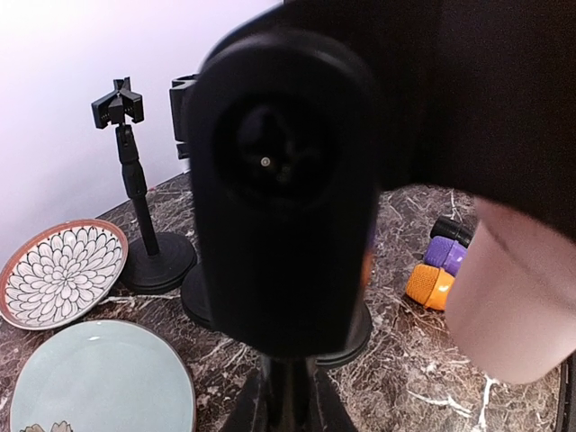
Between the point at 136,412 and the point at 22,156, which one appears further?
the point at 22,156

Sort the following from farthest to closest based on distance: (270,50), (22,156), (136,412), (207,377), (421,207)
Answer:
(421,207)
(22,156)
(207,377)
(136,412)
(270,50)

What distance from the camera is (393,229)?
17.94 inches

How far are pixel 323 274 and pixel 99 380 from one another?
0.996ft

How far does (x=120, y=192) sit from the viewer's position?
1.733 ft

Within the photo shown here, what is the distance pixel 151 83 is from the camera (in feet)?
1.65

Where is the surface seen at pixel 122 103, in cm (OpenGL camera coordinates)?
(-14.9, 10.7, -25.2)

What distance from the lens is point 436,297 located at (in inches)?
11.82

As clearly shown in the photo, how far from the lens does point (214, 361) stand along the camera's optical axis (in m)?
0.28

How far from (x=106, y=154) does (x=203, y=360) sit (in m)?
0.40

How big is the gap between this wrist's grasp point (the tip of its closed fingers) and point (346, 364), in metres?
0.21

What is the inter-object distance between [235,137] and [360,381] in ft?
0.94

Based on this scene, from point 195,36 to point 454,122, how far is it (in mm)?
638

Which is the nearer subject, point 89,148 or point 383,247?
point 383,247

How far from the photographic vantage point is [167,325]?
309 mm

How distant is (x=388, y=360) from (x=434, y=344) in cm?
5.8

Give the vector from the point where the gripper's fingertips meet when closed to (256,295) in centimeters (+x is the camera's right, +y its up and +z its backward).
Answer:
(-0.6, 4.2, 4.6)

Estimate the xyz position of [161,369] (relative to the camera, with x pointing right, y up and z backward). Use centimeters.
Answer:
(-11.0, -14.1, -24.8)

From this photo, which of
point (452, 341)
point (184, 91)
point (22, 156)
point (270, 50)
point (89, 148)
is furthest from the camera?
point (89, 148)

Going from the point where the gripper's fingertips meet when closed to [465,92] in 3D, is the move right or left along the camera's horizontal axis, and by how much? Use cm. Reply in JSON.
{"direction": "right", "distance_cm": 2.1}

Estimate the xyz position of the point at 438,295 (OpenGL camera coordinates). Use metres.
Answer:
(0.172, -0.085, -0.299)

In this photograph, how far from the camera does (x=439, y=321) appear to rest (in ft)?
1.01

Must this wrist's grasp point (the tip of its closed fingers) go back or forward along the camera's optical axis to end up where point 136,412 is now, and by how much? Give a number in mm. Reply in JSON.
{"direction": "forward", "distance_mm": 122}

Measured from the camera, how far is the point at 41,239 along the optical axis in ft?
1.22

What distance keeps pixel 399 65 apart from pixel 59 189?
550 millimetres

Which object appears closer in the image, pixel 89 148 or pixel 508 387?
pixel 508 387

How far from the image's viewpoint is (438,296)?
0.30m
